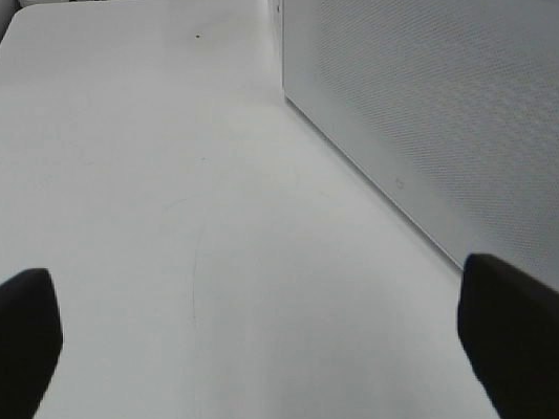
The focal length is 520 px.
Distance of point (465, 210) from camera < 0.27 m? no
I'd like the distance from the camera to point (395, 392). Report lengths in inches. 14.1
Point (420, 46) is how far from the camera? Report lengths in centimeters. 34.4
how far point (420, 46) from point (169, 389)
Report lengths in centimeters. 28.8
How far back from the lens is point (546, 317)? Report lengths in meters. 0.093
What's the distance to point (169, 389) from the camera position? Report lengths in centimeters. 36.3
